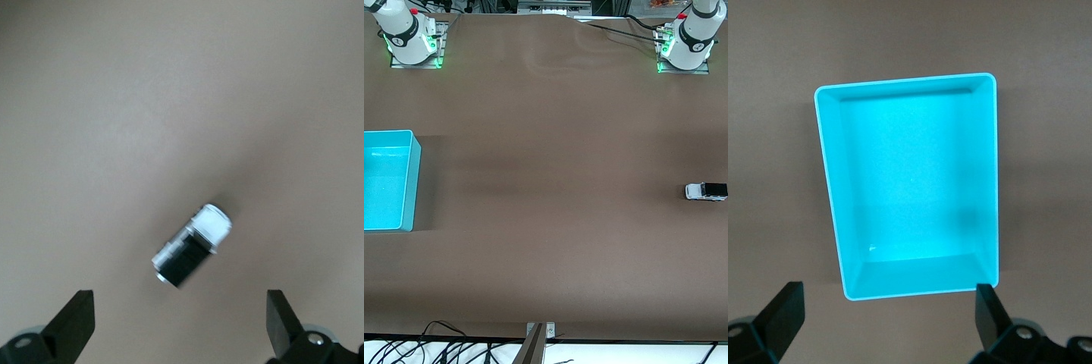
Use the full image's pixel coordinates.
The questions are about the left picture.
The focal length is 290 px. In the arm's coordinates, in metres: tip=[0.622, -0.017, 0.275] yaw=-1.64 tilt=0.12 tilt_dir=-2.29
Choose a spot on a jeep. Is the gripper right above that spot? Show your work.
Jeep: at (192, 247)
Going straight down, the gripper lands at: (175, 197)
Offset right in the picture ≈ 0.020 m
Offset up in the picture ≈ -0.064 m
Picture right, in the arm's axes = (cos(yaw), sin(yaw)) = (cos(-1.64), sin(-1.64)) = (-0.069, -0.998)
Picture up, in the arm's axes = (-sin(yaw), cos(yaw)) = (0.998, -0.069)
Move = offset right × picture right + offset up × picture up = 0.020 × (-0.069, -0.998) + (-0.064) × (0.998, -0.069) = (-0.065, -0.016) m
Goal = tip + move = (0.622, -0.017) + (-0.065, -0.016) = (0.557, -0.033) m
Length of the move = √((-0.065)² + (-0.016)²) = 0.067 m
Lined up (within 0.02 m)? 0.067 ≥ 0.02, so no
